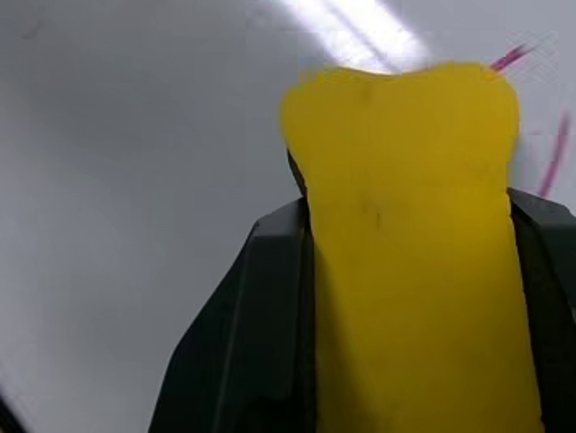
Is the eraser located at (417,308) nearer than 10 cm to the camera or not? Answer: Yes
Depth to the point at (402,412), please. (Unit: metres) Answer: 0.077 m
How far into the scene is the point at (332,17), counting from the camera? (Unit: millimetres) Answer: 127 mm
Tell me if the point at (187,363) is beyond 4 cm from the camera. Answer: Yes
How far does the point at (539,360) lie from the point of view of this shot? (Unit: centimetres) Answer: 7.6 cm
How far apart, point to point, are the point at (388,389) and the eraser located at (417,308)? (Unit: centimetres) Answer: 1.0 cm
